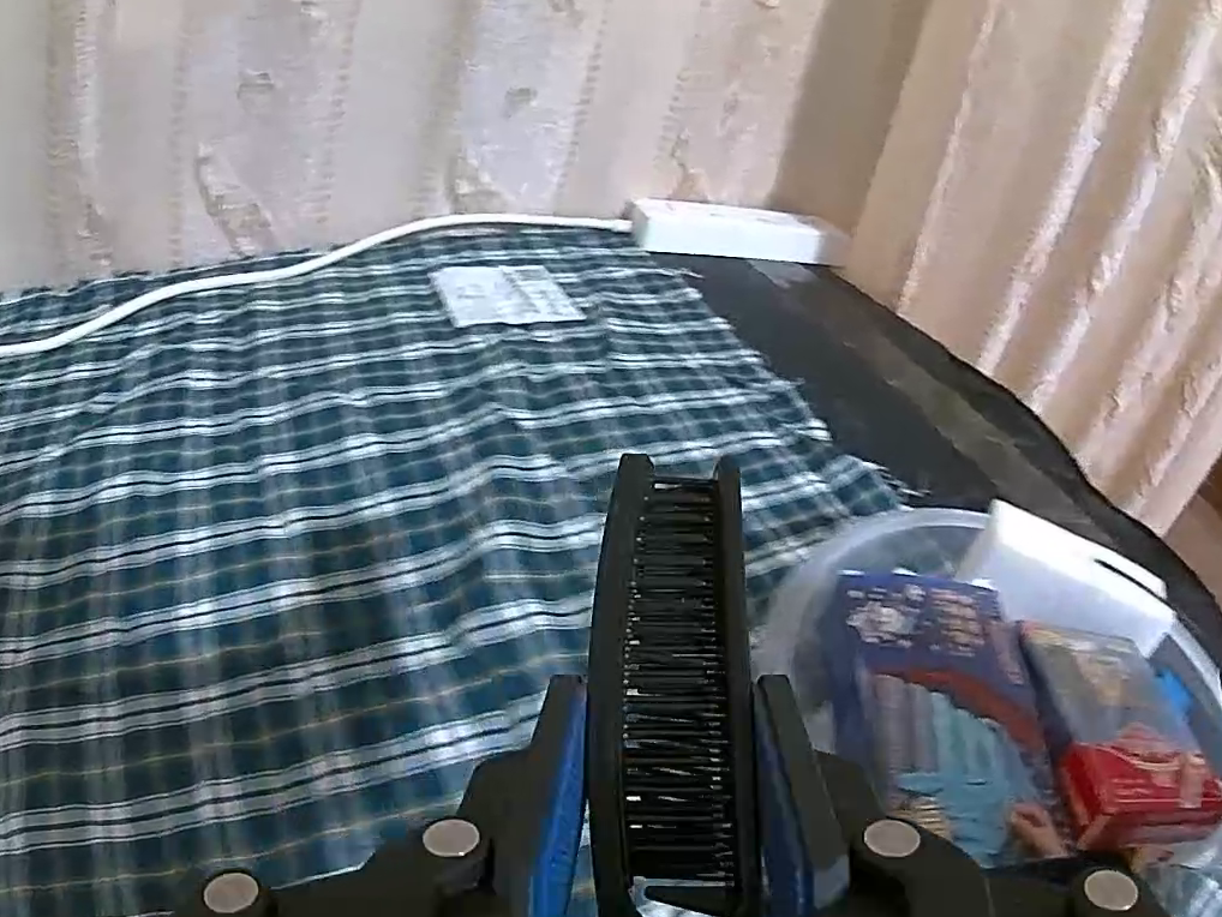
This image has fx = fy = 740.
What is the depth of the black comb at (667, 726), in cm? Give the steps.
True span ≈ 2.4 cm
Edges: (590, 730), (749, 723)
Span in the image = √((749 - 590)² + (730 - 723)²) = 159 px
Depth = focal length · true span / span in the image = 740 · 2.4 / 159 = 11.2 cm
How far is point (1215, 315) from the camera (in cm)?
99.4
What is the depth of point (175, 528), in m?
0.249
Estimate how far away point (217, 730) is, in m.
0.195
